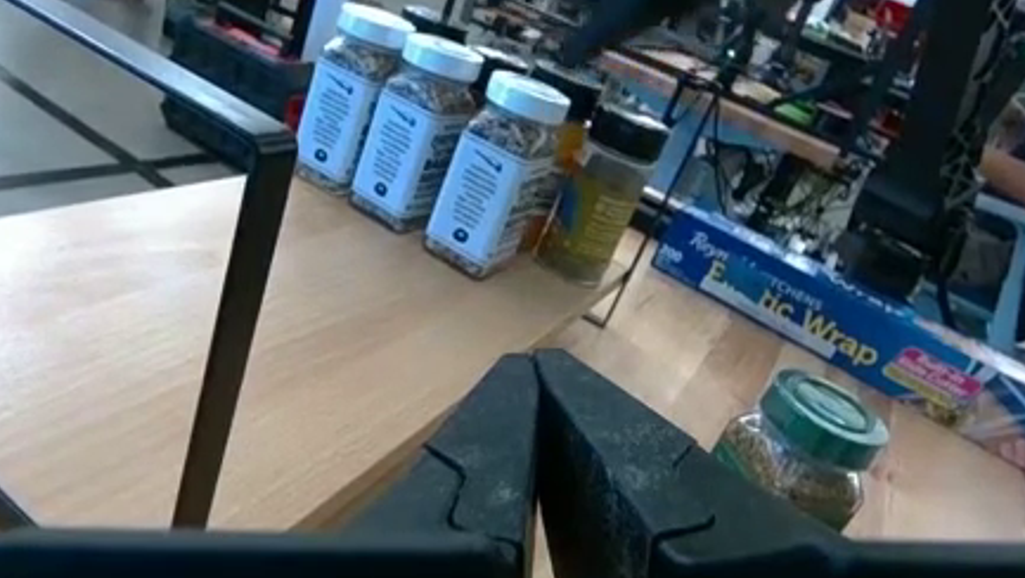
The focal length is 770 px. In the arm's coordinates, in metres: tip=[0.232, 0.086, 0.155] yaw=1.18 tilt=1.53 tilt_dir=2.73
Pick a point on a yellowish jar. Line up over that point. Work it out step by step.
Yellowish jar: at (588, 207)
Where the gripper would land: below the picture
Gap right in the picture ≈ 0.094 m
Gap up in the picture ≈ 0.338 m
Picture right, in the arm's axes = (cos(yaw), sin(yaw)) = (cos(1.18), sin(1.18)) = (0.381, 0.925)
Picture up, in the arm's axes = (-sin(yaw), cos(yaw)) = (-0.925, 0.381)
Move = gap right × picture right + gap up × picture up = 0.094 × (0.381, 0.925) + 0.338 × (-0.925, 0.381) = (-0.277, 0.216) m
Goal = tip + move = (0.232, 0.086) + (-0.277, 0.216) = (-0.045, 0.302) m
Distance to move = √((-0.277)² + 0.216²) = 0.351 m
Lined up before the move (within 0.02 m)? 0.351 ≥ 0.02, so no
